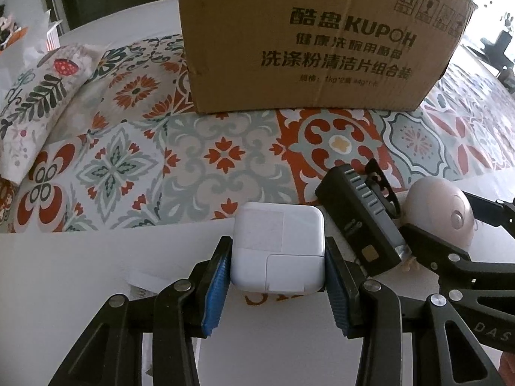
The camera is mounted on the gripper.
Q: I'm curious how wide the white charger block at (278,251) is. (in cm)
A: 4.1 centimetres
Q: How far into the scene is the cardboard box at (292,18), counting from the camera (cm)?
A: 11.4 centimetres
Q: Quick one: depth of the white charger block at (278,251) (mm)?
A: 98 millimetres
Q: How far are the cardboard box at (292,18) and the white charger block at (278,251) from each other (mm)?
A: 132 millimetres
